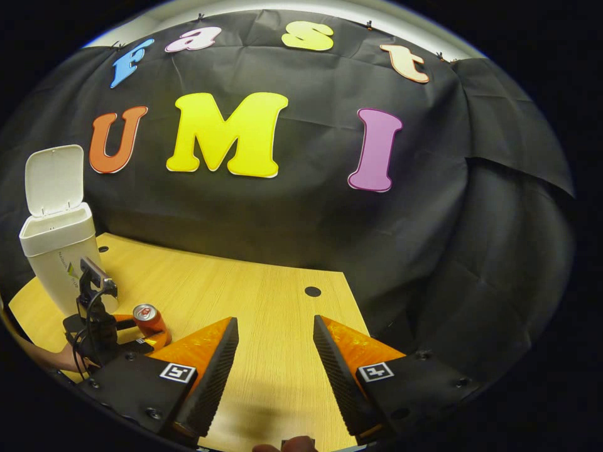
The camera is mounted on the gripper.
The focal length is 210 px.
Q: Find the depth of pixel (331, 219). I need it in centimetres. Leave out the unit.
A: 67.0
Q: Check whether the distance from the camera to pixel (180, 293) exceeds 24 cm.
A: Yes.
Q: Does the camera see pixel (260, 199) from a shorter distance than pixel (245, 336)?
A: No.
Q: I want the one farther from the camera, pixel (164, 308) or pixel (211, 110).
A: pixel (211, 110)
Q: Could you estimate how far pixel (129, 282) is from the camera, in centimetres? Leave out the unit.
A: 43.2
